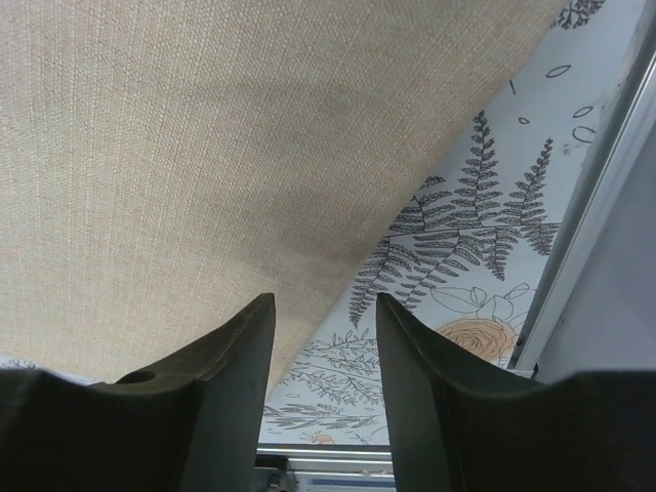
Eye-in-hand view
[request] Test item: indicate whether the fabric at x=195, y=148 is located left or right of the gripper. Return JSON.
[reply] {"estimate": "left"}
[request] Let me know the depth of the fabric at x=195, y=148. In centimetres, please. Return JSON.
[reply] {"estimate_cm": 12.8}
